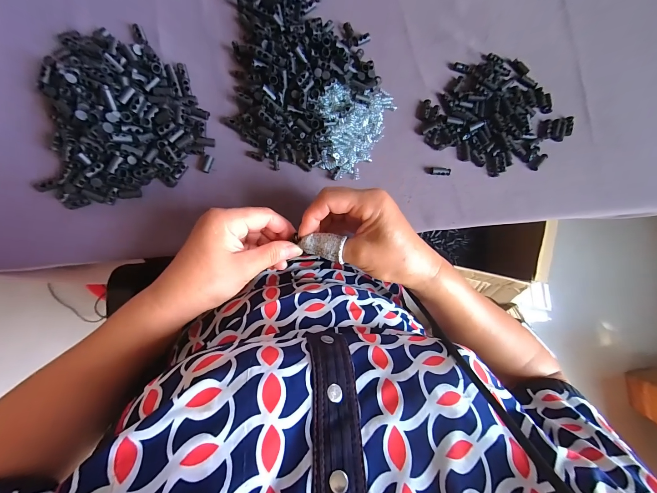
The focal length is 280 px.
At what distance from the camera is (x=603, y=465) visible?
191 millimetres

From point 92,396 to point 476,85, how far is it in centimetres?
49.5

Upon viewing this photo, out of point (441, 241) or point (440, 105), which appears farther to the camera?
point (441, 241)

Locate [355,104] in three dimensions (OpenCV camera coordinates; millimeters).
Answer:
(31, -163, 319)

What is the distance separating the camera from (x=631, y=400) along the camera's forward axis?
1.016 metres

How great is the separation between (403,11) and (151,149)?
339 millimetres

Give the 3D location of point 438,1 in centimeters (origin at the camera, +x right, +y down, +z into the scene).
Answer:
(13.9, -30.9, 35.0)

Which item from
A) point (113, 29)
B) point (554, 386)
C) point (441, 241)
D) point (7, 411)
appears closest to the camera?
point (7, 411)

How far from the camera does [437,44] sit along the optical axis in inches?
13.75

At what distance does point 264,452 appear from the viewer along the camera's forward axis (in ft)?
0.500

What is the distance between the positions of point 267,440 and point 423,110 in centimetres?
36.6

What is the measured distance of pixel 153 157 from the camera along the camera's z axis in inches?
11.01

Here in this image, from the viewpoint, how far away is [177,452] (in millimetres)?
149

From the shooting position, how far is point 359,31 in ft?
1.089

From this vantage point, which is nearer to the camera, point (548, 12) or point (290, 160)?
point (290, 160)

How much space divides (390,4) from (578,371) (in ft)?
5.036

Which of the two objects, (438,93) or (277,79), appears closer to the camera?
(277,79)

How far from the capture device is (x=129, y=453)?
0.150 m

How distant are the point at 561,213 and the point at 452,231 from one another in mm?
434

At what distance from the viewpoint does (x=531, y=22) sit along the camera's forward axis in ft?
1.188

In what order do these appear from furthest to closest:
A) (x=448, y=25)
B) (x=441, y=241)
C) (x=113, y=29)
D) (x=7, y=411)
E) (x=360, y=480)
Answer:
(x=441, y=241) > (x=448, y=25) > (x=113, y=29) > (x=7, y=411) > (x=360, y=480)

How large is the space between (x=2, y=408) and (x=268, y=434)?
221mm

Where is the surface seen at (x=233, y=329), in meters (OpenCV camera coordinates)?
(-0.084, 0.072, 0.243)
